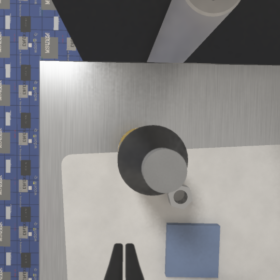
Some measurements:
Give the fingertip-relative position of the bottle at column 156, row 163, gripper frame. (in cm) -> right: 2.2; up: 3.5; forward: 4.8
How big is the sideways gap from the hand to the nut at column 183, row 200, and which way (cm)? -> right: 8.7
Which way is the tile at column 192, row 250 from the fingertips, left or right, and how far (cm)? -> right: 10.2
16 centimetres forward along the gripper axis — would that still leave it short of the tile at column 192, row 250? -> yep
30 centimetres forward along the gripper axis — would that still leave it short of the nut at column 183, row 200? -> nope
